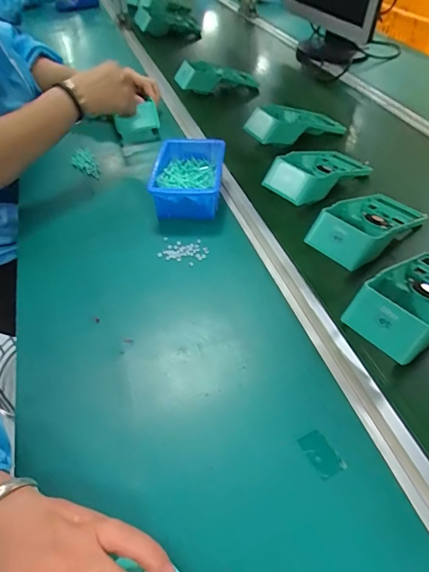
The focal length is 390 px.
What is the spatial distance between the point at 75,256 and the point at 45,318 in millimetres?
100

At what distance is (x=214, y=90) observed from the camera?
3.037 ft

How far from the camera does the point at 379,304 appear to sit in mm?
398

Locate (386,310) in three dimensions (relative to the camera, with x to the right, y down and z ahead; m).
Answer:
(0.172, 0.024, 0.394)

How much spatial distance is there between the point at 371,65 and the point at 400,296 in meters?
0.942

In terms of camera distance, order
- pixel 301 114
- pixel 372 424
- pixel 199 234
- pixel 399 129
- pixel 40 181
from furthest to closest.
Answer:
pixel 399 129, pixel 301 114, pixel 40 181, pixel 199 234, pixel 372 424

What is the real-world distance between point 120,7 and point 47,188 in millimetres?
914

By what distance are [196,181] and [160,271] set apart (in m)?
0.151

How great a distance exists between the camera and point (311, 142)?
0.748m

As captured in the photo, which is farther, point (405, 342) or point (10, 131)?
point (10, 131)

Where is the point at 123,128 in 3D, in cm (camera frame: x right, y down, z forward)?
(-16.6, -28.9, 72.1)

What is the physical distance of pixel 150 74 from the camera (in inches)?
30.60

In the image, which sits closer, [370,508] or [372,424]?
[370,508]

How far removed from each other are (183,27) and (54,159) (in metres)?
0.898

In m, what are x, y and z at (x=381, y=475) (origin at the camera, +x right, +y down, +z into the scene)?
(0.143, 0.163, 0.339)

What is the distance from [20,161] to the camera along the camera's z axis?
0.559 m

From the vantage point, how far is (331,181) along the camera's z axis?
0.587 metres

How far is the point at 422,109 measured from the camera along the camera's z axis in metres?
1.332

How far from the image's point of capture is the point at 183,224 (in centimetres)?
55.5

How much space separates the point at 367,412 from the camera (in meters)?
0.377

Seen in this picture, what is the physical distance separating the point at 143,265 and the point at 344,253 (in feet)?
0.841

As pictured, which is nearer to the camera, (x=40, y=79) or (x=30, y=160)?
(x=30, y=160)

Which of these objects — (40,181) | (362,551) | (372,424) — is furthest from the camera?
(40,181)
